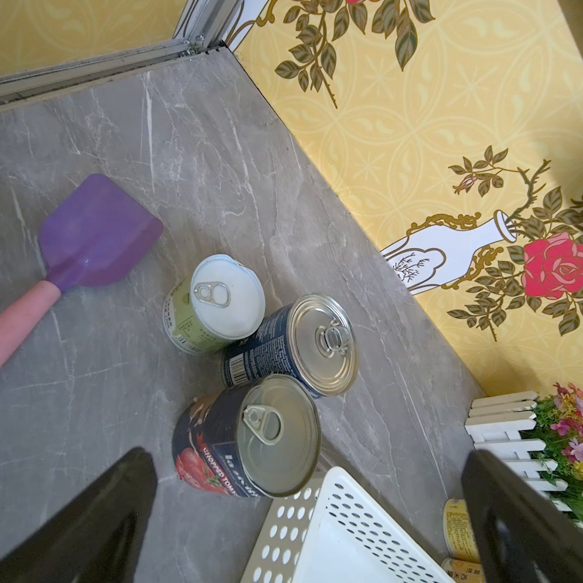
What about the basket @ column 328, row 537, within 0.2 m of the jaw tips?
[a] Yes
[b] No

b

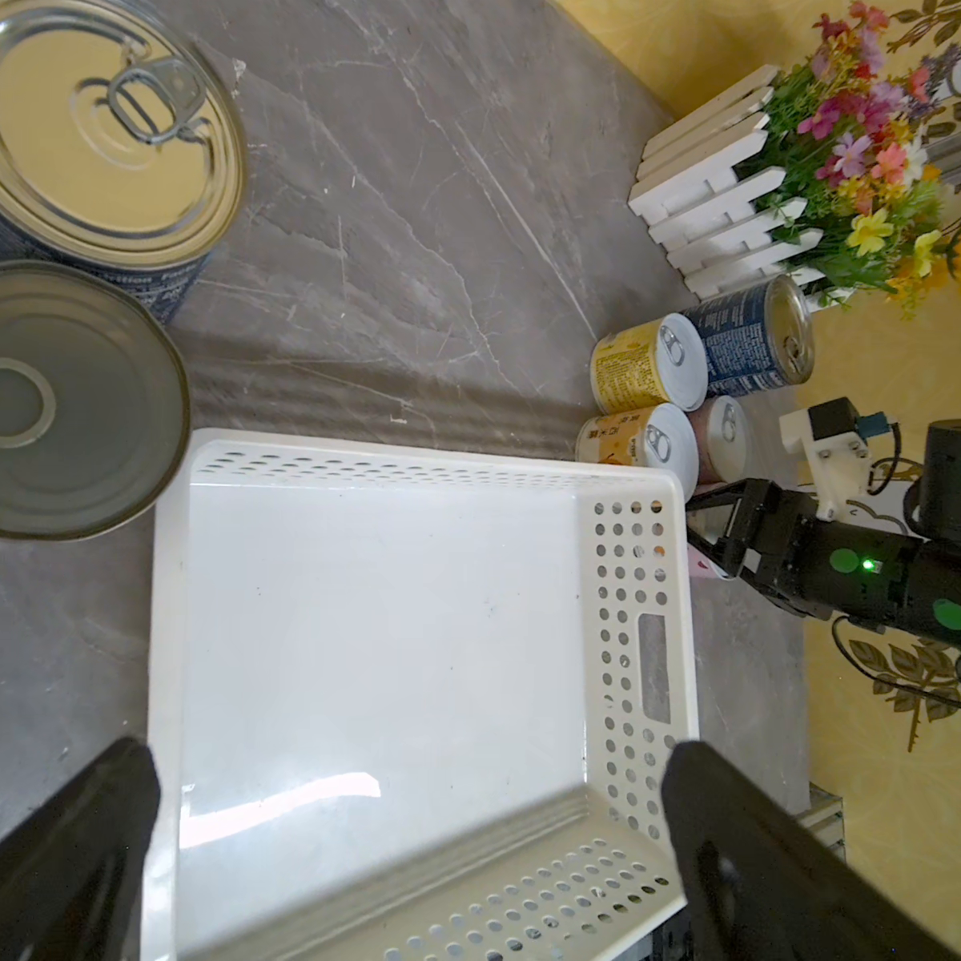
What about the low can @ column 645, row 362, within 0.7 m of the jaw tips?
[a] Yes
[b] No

a

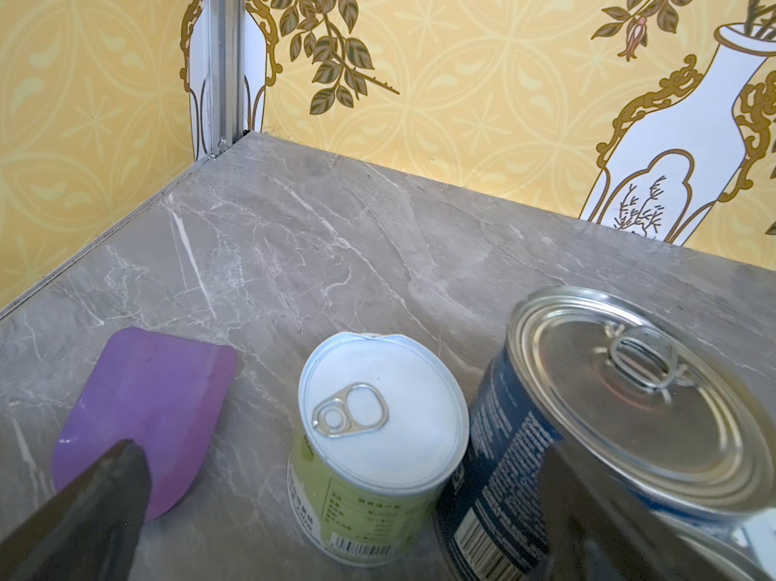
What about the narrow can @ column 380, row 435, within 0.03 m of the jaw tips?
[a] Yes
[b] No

b

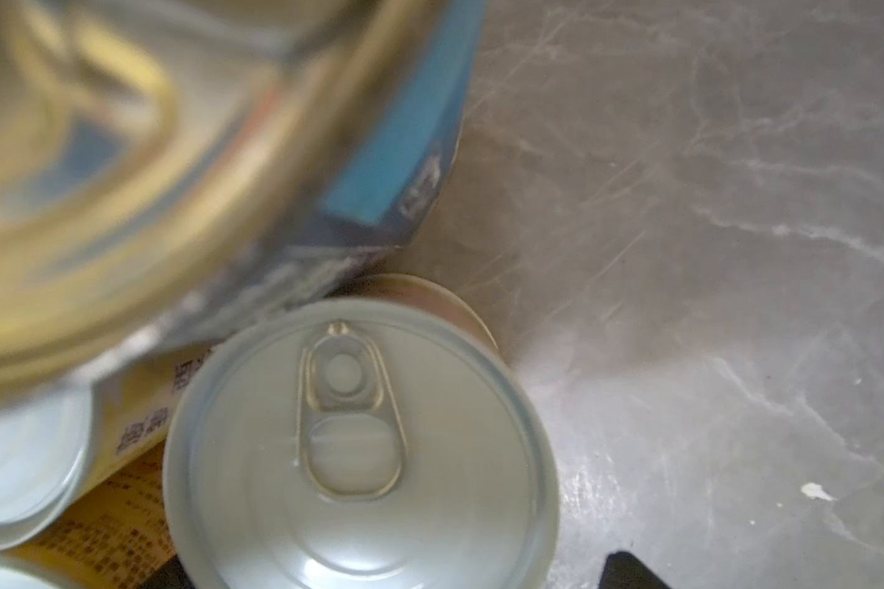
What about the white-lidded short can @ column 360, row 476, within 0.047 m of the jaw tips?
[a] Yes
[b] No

a

